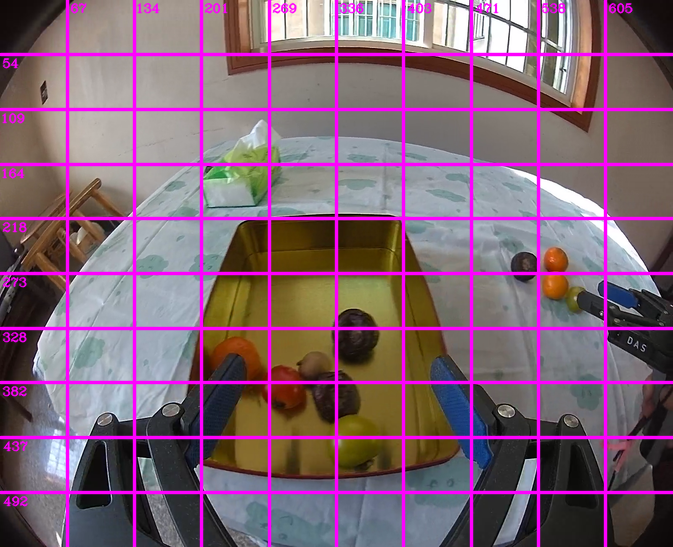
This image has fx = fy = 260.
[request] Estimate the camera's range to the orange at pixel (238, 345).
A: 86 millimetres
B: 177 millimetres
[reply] B
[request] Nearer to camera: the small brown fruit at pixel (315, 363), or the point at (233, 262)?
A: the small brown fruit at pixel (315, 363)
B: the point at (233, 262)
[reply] A
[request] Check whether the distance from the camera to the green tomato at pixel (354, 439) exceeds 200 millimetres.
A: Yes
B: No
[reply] B
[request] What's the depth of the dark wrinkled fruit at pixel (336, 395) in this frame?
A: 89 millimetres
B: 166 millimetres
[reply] B
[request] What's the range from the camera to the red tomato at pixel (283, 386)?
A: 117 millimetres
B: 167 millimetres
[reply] B
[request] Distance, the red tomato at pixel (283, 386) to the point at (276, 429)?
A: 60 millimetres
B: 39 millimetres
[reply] B
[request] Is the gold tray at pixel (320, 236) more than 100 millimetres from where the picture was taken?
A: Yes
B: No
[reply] A
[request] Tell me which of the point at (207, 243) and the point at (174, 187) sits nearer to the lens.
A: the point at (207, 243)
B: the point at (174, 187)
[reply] A
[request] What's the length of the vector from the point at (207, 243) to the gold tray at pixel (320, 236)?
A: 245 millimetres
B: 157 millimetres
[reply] B
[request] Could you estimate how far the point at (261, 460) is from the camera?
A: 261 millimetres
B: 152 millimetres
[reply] B
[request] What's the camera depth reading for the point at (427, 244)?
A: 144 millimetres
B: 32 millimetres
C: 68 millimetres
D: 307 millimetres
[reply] D
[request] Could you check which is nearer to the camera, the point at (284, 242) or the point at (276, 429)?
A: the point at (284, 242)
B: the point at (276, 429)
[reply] B
